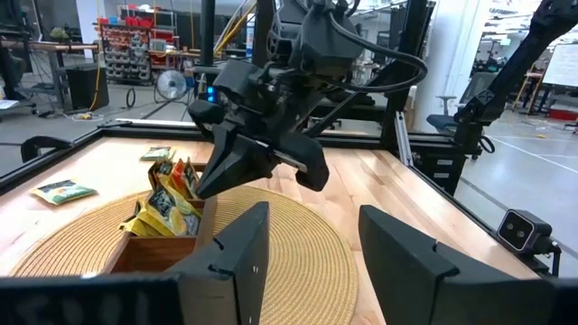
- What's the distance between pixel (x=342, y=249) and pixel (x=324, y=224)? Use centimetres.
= 4.7
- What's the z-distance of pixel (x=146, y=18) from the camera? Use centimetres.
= 346.8
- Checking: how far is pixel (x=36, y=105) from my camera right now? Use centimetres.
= 302.0
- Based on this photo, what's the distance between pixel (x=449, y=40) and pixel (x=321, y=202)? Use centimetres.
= 328.1
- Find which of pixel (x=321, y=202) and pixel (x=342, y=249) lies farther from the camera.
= pixel (x=321, y=202)
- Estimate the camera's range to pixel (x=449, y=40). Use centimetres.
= 298.7
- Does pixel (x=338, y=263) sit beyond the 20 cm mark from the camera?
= yes
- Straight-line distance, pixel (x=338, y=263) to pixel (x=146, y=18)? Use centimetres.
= 406.9
